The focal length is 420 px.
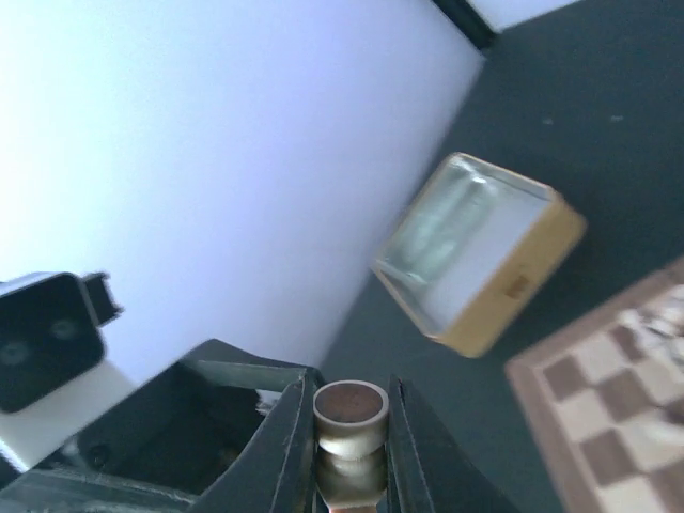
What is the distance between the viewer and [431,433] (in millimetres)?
66

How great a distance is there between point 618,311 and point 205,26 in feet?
1.932

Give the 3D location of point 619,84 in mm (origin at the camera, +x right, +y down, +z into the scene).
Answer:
(300, -184, 440)

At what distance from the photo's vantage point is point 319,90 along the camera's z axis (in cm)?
65.0

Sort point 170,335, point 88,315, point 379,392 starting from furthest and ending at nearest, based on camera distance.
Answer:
point 170,335
point 88,315
point 379,392

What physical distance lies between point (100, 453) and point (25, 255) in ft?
1.633

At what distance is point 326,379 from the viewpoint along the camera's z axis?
623mm

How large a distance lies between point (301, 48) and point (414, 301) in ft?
1.352

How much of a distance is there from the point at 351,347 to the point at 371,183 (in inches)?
11.14

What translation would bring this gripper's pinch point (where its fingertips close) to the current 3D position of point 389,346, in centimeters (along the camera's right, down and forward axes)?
(6.5, 8.3, 44.9)

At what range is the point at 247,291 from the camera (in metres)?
0.664

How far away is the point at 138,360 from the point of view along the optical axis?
61.5 cm

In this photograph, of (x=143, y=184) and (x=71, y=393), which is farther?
(x=143, y=184)

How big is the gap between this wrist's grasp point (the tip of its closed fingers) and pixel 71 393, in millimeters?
132

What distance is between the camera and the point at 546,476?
32.3 centimetres

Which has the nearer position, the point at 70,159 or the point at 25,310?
the point at 25,310

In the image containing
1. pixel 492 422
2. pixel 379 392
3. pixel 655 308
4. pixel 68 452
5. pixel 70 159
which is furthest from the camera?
pixel 70 159

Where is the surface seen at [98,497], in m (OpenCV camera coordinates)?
(-0.065, 0.066, 0.113)

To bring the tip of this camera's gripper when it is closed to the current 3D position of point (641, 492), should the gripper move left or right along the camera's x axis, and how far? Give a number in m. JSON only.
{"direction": "right", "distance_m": 0.185}

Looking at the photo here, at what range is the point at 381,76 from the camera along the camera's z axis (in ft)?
2.259

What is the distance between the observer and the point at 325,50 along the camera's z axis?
0.642 meters

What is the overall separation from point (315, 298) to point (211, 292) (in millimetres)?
175

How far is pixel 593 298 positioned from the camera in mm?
358

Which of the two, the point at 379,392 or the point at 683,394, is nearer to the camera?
the point at 379,392

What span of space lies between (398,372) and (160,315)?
0.356 metres

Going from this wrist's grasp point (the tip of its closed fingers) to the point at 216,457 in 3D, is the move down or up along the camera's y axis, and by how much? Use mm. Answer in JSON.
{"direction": "down", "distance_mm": 54}

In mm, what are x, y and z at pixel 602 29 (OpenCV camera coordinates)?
(319, -275, 498)
